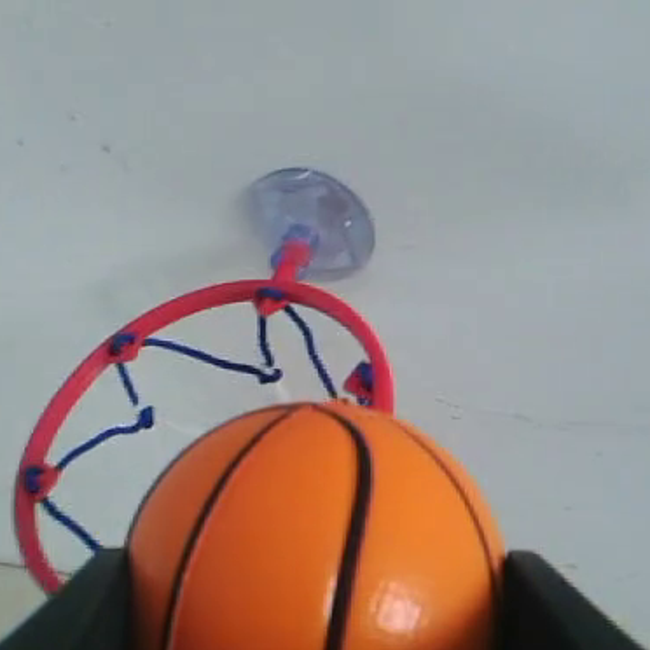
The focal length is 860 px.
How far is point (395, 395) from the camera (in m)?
0.29
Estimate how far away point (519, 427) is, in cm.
28.4
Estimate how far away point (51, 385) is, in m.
0.36
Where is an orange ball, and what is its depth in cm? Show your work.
Position in the image: (317, 549)
Edge pixels: (135, 625), (494, 610)
Size in the image = sqrt((494 - 135)**2 + (625 - 610)**2) = 359 px
True size ~ 4.4 cm
Distance = focal length * true size / size in the image = 860 * 4.4 / 359 = 10.5 cm
